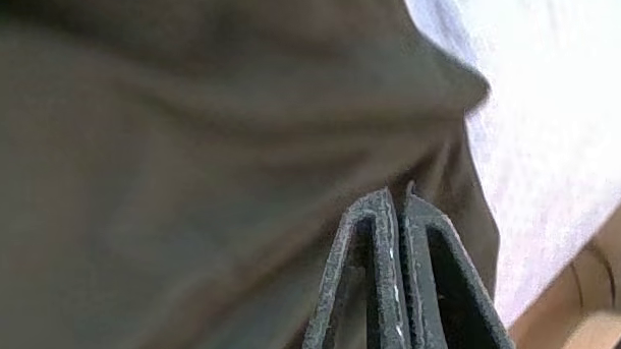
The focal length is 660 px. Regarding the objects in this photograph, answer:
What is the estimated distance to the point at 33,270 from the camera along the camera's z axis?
0.510 ft

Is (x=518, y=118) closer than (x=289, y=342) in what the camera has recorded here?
No

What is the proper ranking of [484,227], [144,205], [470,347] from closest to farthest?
1. [470,347]
2. [144,205]
3. [484,227]

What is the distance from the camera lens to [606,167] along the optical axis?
1.116 ft

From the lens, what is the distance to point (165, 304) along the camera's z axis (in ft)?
0.566

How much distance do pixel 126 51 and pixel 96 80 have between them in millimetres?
11

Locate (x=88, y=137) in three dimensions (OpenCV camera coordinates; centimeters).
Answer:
(-5.4, -0.9, 16.5)

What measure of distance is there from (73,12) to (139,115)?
0.093 feet

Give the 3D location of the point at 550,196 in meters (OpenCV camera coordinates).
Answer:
(0.112, 0.011, 0.306)

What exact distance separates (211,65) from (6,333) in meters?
0.085

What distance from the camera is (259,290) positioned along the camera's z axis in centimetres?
19.3

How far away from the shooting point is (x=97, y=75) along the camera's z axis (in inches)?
6.52

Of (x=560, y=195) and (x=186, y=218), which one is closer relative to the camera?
(x=186, y=218)

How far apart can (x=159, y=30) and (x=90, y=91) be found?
0.024 metres

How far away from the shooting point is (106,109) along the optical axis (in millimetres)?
167

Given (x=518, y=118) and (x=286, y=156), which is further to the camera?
(x=518, y=118)

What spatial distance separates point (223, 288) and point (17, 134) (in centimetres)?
6.6

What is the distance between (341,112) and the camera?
199mm

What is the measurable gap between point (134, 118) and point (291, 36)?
52 mm

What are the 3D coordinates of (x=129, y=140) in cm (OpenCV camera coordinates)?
(-4.6, -0.8, 17.1)

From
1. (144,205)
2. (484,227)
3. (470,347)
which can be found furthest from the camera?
(484,227)

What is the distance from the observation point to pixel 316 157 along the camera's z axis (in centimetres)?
20.0

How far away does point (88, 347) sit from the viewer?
162mm
